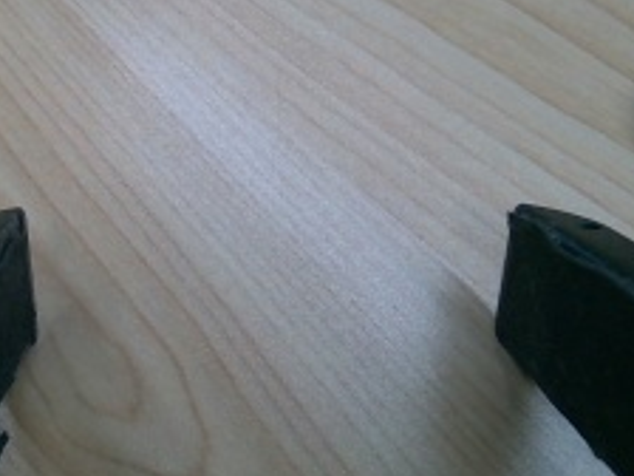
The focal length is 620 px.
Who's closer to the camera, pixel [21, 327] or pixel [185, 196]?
Pixel [21, 327]
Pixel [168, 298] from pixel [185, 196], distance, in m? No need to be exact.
0.02 m
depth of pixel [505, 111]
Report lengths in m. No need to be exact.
0.13 m
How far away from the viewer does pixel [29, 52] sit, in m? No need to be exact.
0.12 m
